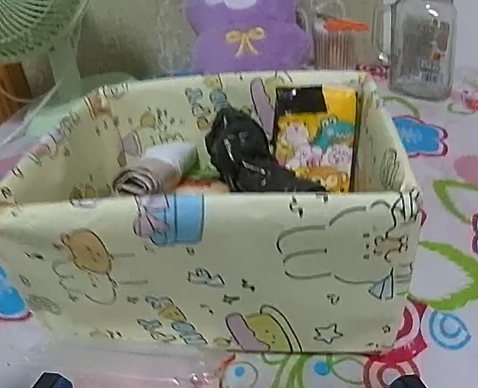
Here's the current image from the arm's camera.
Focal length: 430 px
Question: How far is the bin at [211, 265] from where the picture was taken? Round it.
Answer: 17 centimetres

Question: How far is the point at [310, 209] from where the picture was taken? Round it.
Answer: 15 centimetres

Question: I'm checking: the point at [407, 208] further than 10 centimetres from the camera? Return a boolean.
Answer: true

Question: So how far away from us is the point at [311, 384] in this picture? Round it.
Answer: 20 centimetres

